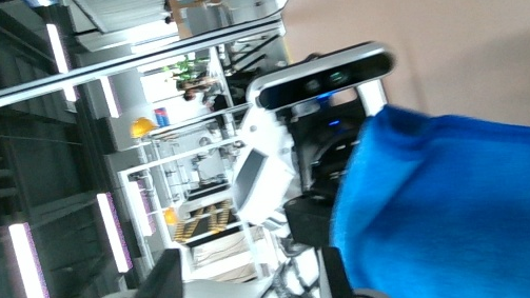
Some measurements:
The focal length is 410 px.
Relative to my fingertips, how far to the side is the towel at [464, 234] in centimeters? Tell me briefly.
Just about 9.9 centimetres right.

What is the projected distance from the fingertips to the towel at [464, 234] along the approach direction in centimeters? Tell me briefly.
2.5 centimetres forward.

